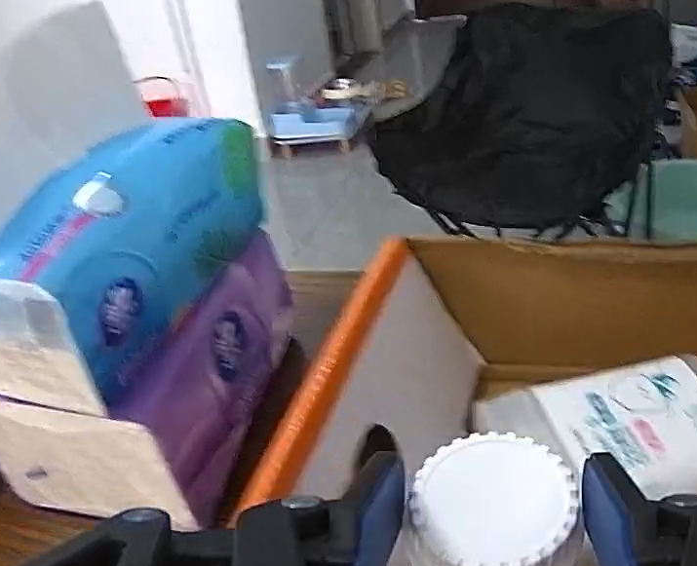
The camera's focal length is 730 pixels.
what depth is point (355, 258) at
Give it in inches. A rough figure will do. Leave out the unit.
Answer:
80
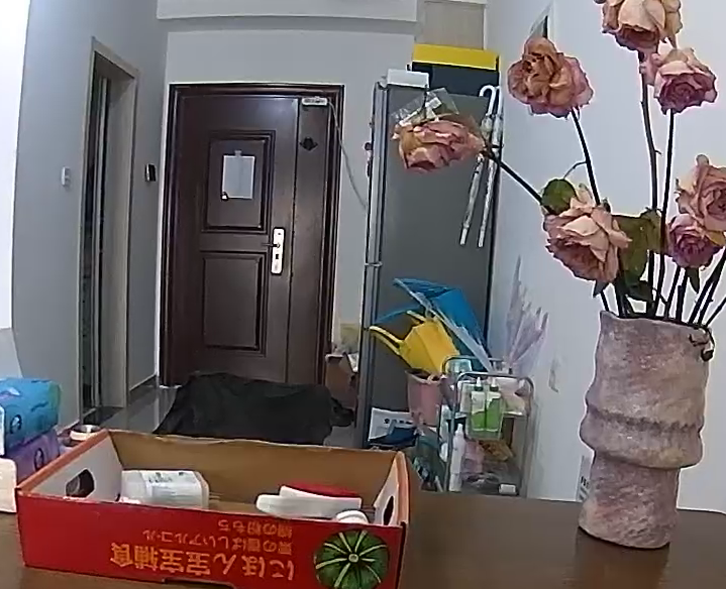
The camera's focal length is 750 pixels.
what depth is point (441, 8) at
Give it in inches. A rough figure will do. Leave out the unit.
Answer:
157
